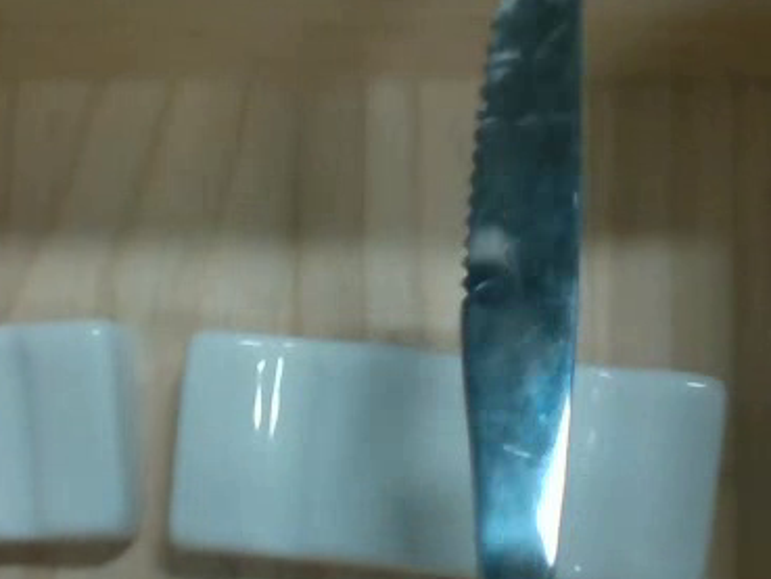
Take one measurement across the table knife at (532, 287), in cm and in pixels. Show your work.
Physical span ≈ 1.5 cm
Edge pixels: (465, 285), (578, 289)
Apparent span = √((578 − 465)² + (289 − 285)²) = 113 px
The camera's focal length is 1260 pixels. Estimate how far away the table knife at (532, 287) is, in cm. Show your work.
Distance from the camera = focal length × physical span ÷ apparent span = 1260 × 1.5 ÷ 113 = 16.7 cm
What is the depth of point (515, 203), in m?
0.170
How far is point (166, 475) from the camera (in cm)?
27.0
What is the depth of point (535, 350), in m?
0.172
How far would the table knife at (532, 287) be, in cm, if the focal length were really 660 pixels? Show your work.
Distance from the camera = focal length × physical span ÷ apparent span = 660 × 1.5 ÷ 113 = 8.8 cm
